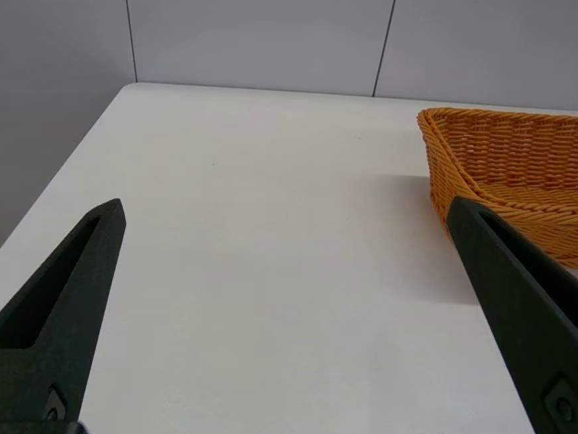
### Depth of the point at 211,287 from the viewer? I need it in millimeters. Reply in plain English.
The point at 211,287 sits about 365 mm away.

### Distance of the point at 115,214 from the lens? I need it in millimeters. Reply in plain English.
The camera is 108 mm from the point at 115,214.

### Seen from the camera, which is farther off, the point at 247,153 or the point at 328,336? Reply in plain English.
The point at 247,153 is farther.

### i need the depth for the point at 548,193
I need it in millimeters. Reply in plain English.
Roughly 536 mm from the viewpoint.

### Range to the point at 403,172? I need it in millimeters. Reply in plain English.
Its depth is about 554 mm.

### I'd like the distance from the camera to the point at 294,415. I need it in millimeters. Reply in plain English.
Roughly 285 mm from the viewpoint.

